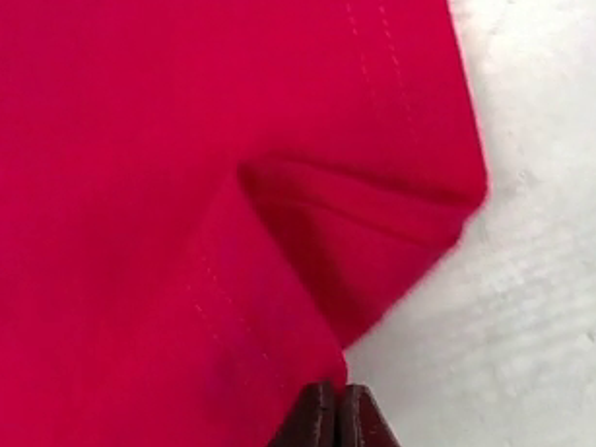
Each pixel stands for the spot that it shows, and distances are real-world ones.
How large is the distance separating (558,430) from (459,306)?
0.128ft

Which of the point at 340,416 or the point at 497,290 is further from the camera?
the point at 497,290

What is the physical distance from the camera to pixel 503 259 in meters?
0.168

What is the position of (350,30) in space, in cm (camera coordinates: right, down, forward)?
(1.1, -3.9, 16.2)

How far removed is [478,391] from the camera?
172mm

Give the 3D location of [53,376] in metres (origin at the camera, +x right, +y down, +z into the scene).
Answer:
(-0.056, 0.035, 0.175)

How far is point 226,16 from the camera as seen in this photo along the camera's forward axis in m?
0.163

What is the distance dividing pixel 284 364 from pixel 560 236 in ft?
0.220

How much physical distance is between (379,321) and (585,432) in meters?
0.056

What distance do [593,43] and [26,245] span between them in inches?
5.10

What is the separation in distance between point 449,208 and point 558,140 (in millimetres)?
28

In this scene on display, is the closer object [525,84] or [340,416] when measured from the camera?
[340,416]

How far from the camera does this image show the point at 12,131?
169 mm

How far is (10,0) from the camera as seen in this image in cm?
16.6

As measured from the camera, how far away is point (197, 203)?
0.168m

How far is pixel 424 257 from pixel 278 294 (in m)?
0.032

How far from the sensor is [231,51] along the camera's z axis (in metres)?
0.164

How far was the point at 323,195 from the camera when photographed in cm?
16.3

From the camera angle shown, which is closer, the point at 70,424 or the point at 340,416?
the point at 340,416

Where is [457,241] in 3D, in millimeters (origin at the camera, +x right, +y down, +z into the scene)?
(35, 4, 166)

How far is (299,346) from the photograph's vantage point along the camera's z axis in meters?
0.164
